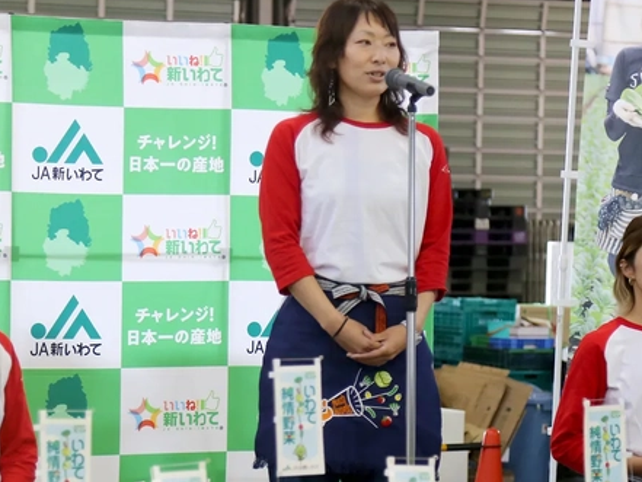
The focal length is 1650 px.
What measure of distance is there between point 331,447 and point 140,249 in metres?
1.32

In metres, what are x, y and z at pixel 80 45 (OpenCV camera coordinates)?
(-0.68, -0.55, 4.68)

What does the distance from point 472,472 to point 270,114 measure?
4286 millimetres

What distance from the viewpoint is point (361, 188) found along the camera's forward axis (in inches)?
141

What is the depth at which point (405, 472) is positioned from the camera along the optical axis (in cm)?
287

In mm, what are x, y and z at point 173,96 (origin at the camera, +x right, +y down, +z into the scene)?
(-421, -412, 4750)

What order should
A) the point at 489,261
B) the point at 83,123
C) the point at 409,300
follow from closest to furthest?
the point at 409,300 < the point at 83,123 < the point at 489,261

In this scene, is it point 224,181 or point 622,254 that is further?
point 224,181

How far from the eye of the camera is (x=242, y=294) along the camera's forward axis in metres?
4.78

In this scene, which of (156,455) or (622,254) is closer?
(622,254)

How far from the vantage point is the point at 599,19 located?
5.02 m

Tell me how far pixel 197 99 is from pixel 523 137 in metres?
11.4

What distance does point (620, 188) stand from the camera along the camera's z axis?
196 inches

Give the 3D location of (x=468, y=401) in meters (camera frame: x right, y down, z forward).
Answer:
(0.74, 0.81, 8.28)

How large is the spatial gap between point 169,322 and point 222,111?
2.06ft

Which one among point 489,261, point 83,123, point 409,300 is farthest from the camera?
point 489,261

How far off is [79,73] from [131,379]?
875mm

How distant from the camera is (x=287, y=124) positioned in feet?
11.9

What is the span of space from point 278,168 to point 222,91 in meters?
1.24

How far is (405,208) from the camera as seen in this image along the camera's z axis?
361 centimetres

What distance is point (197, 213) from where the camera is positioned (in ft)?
15.6

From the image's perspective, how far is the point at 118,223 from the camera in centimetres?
467

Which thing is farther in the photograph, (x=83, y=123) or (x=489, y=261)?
(x=489, y=261)
